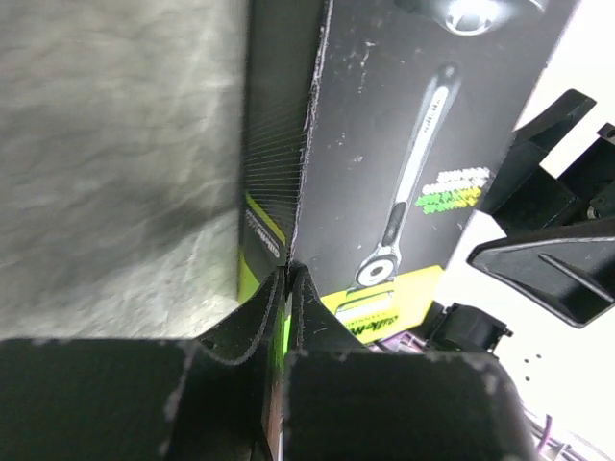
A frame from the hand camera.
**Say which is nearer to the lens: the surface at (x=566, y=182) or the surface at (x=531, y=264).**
The surface at (x=531, y=264) is in front.

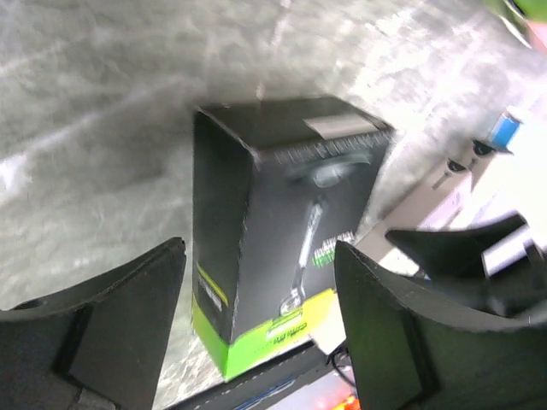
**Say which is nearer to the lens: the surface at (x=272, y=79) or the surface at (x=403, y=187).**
The surface at (x=272, y=79) is in front.

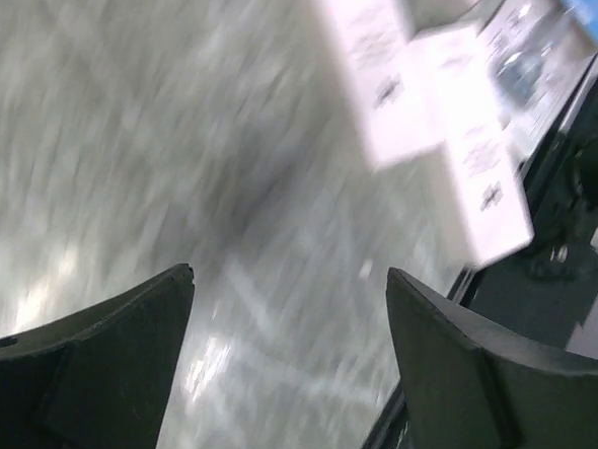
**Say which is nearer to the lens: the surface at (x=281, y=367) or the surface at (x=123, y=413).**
The surface at (x=123, y=413) is in front.

